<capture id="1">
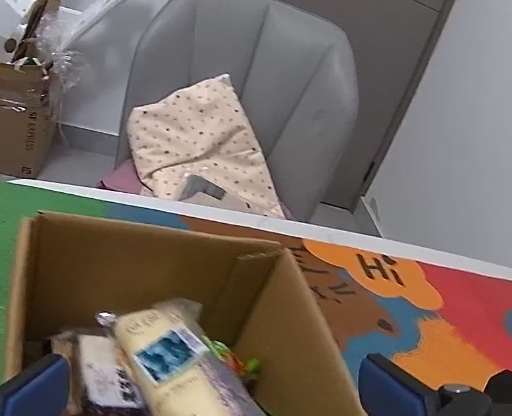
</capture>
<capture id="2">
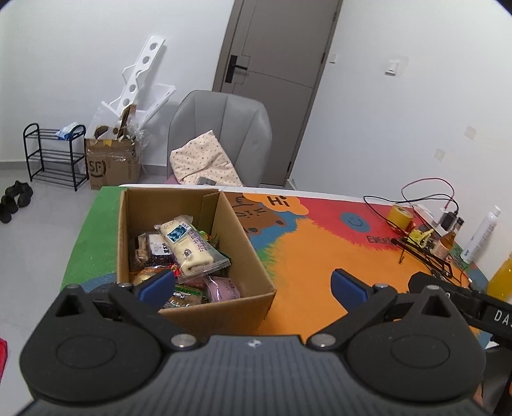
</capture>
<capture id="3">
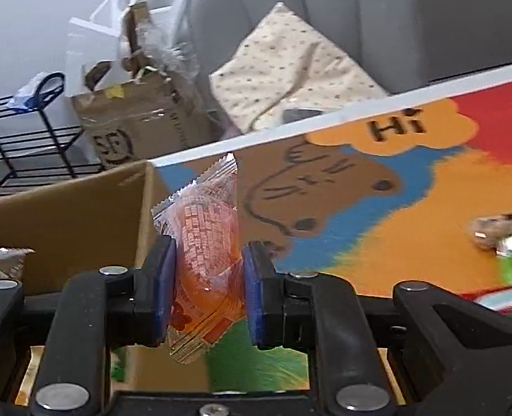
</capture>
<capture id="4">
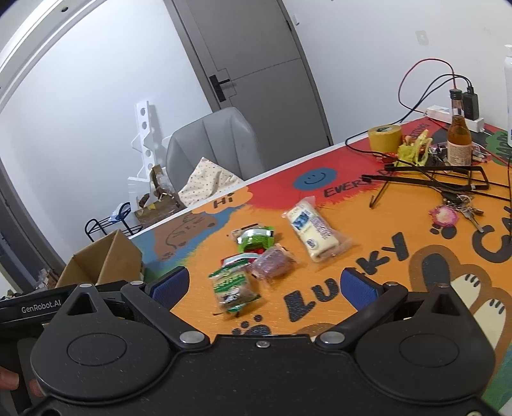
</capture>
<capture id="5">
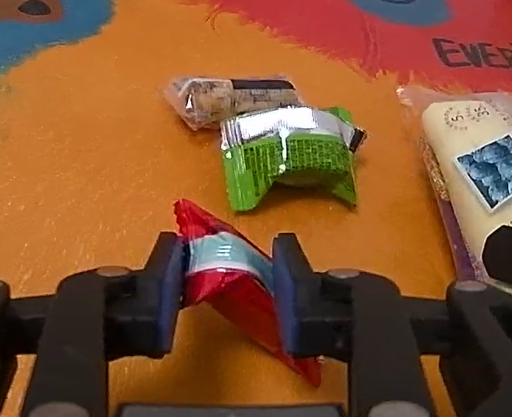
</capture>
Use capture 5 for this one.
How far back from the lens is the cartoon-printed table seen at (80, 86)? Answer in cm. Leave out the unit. 25.0
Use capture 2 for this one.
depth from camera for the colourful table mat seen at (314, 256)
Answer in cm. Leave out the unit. 46.0
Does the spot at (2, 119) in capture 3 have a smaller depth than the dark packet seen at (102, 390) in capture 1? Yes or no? No.
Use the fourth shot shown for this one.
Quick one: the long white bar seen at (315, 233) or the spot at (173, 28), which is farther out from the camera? spot at (173, 28)
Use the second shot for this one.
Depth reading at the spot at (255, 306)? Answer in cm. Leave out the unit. 23.2
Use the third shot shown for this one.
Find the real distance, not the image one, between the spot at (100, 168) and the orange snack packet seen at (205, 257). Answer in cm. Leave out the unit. 214.0
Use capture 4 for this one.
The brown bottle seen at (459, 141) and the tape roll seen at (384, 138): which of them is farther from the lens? tape roll
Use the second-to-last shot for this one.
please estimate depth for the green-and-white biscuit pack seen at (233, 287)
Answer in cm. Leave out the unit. 29.6
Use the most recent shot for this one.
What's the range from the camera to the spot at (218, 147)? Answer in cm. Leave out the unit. 24.7
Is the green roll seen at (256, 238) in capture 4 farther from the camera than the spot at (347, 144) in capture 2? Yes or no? No.
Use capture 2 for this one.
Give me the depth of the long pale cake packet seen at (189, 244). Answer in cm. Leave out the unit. 29.1
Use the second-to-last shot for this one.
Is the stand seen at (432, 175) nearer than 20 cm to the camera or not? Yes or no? No.
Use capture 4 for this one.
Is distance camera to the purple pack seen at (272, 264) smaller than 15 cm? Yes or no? No.
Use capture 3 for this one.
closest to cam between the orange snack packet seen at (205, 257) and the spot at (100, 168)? orange snack packet seen at (205, 257)
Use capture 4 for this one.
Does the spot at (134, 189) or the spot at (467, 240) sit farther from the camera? spot at (134, 189)
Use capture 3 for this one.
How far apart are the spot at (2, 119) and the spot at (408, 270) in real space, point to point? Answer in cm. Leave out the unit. 231.3
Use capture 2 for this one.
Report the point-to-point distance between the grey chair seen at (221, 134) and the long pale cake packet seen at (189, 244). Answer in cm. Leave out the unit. 91.3
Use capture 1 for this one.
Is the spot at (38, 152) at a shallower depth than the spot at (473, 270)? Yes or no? No.
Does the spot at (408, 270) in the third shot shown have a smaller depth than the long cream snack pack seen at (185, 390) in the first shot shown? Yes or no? No.
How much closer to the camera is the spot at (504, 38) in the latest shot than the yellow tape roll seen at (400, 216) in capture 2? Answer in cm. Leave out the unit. 25.6
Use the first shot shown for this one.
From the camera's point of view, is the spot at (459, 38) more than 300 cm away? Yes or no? No.
